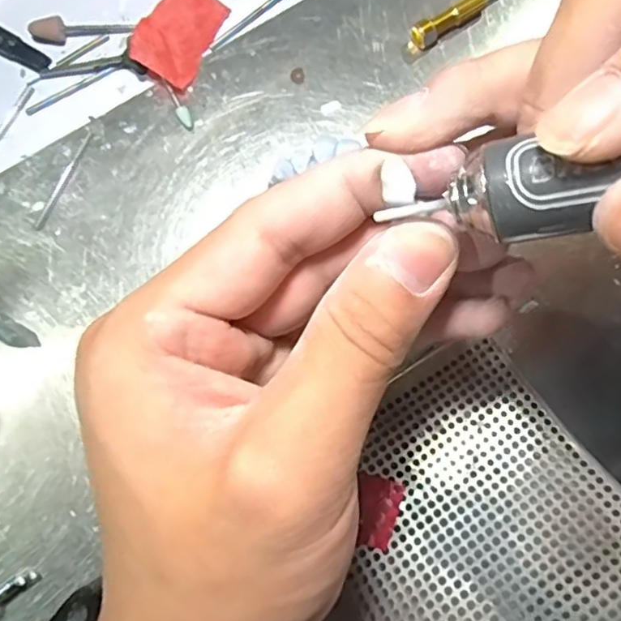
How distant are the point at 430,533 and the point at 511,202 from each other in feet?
0.430

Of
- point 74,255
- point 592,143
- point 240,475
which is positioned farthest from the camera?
point 74,255

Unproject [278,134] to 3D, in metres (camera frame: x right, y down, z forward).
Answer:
(-0.013, -0.070, 0.239)

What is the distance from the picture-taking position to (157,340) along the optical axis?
0.433ft

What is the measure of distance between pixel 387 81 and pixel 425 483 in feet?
0.512

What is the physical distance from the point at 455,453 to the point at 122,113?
0.183 metres

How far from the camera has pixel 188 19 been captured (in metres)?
0.240

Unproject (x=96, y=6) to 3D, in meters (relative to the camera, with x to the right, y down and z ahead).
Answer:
(-0.088, -0.126, 0.249)

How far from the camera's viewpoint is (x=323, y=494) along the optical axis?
0.118 m

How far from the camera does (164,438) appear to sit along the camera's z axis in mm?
129

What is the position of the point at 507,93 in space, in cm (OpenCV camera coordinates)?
(4.2, -4.7, 12.5)

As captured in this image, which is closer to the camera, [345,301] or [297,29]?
[345,301]

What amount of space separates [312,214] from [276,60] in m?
0.138

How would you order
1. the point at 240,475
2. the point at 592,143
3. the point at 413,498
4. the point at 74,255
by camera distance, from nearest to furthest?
1. the point at 592,143
2. the point at 240,475
3. the point at 413,498
4. the point at 74,255

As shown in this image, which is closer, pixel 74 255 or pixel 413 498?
pixel 413 498

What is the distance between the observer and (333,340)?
0.126m

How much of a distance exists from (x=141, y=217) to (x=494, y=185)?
16.2 cm

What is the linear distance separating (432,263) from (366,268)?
14 millimetres

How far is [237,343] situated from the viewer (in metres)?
0.142

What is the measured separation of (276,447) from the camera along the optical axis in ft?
0.384

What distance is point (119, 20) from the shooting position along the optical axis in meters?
0.248

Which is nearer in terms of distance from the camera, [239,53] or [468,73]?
[468,73]

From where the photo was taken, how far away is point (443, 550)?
0.196 meters
